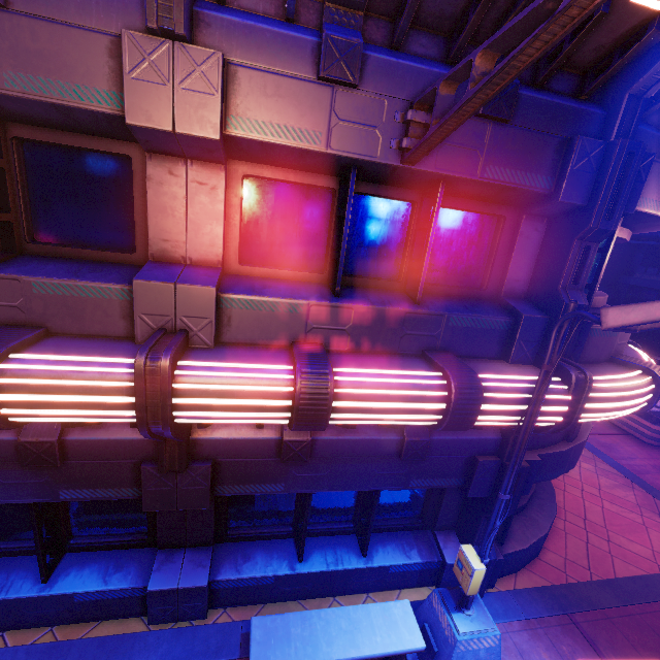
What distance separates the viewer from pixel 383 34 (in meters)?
3.55

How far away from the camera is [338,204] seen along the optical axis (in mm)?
4309

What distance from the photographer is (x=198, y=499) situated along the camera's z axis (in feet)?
15.1

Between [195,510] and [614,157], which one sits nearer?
[614,157]

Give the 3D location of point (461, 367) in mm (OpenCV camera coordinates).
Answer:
(1658, 475, 4160)

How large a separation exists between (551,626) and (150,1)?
1027cm

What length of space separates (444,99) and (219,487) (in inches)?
214

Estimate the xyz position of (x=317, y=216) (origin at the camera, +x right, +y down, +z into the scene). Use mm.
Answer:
(-177, -1567, 4539)

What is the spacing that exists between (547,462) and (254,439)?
5168 millimetres

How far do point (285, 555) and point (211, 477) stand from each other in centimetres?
232

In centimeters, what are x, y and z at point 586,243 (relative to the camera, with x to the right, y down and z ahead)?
(344, -116, 443)

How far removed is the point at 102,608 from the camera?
5070mm

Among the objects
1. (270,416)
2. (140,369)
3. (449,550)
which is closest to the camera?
(140,369)

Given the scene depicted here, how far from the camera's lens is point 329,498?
6.12 m

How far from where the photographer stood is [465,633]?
15.4 ft

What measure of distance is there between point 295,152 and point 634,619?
32.7 ft

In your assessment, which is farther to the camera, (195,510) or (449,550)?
(449,550)

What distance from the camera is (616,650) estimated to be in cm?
568

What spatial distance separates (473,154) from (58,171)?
4.92m

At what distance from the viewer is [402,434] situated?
201 inches

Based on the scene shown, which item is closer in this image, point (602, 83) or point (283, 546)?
point (602, 83)

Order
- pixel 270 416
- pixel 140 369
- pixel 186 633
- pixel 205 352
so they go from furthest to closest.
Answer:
1. pixel 186 633
2. pixel 205 352
3. pixel 270 416
4. pixel 140 369

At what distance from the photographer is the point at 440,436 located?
522 centimetres
